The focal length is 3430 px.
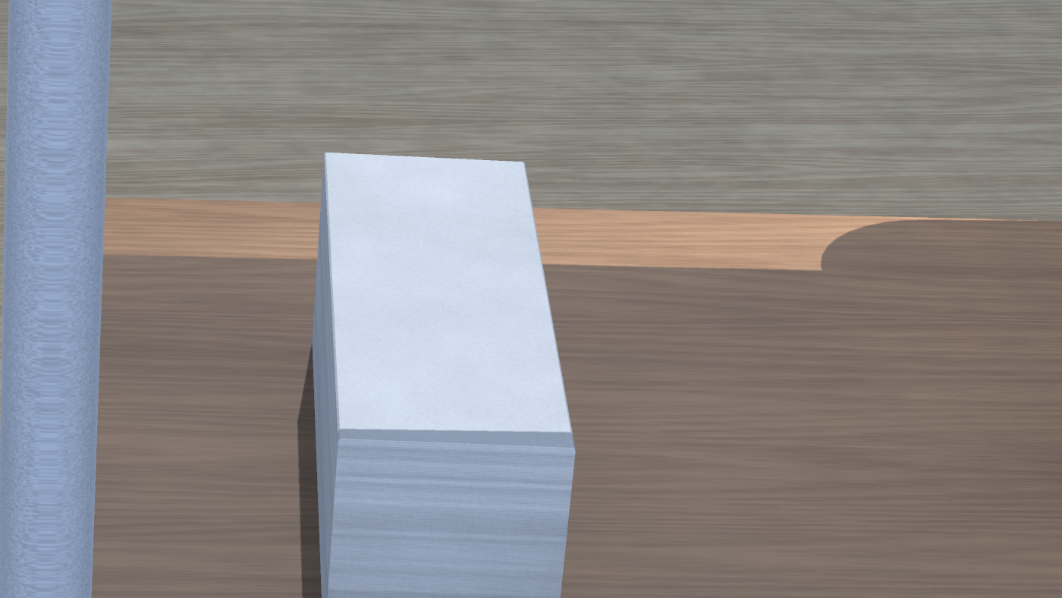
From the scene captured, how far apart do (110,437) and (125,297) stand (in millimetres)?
69

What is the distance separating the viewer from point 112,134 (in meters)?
3.914

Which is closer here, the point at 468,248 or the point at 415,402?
the point at 415,402

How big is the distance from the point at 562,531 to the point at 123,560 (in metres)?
0.097

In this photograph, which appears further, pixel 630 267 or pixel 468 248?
pixel 630 267

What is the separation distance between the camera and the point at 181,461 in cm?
74.6

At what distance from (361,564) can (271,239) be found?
19.4cm

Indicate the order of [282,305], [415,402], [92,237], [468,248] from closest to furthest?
[92,237] → [415,402] → [468,248] → [282,305]

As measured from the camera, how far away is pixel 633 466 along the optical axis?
2.499 feet

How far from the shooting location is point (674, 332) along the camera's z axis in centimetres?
82.3

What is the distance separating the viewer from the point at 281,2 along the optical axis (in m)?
4.328

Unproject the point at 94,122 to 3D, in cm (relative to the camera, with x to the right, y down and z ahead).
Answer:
(-6.5, -2.6, 51.4)

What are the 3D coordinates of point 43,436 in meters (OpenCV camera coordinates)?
(-0.076, 0.021, 0.533)

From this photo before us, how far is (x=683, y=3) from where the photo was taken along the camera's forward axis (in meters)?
4.447

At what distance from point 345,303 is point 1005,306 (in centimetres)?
21.0

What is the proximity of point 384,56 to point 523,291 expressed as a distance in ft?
11.442

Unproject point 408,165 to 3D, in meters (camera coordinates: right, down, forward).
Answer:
(-0.028, -0.030, 0.779)

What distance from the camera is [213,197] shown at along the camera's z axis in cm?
378.4

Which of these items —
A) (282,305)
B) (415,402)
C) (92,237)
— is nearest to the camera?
(92,237)

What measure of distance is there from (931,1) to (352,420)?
3.926m

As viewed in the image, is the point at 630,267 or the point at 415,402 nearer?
the point at 415,402

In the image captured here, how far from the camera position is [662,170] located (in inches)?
155.78

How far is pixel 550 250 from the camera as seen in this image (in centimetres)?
85.9
